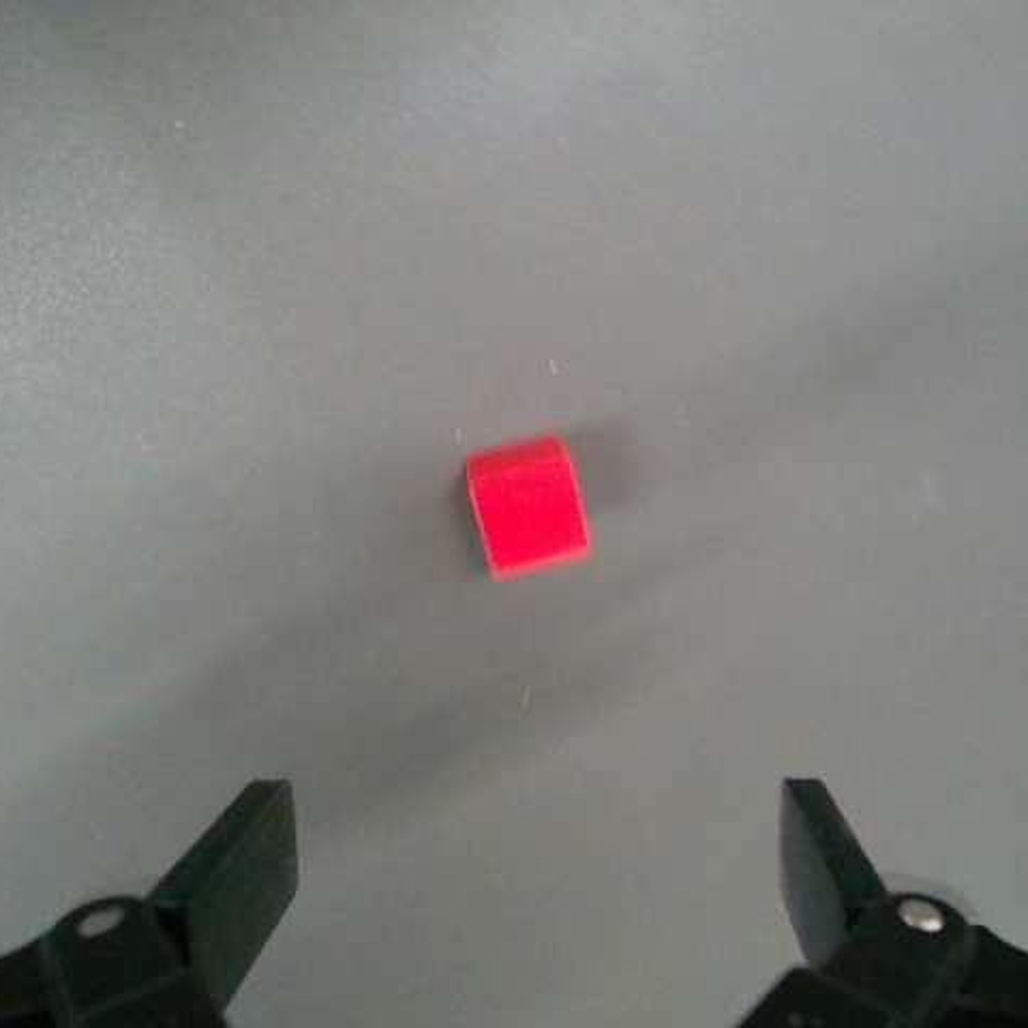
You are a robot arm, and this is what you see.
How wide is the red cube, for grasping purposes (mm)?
It's about 35 mm across.
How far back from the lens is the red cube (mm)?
Roughly 279 mm.
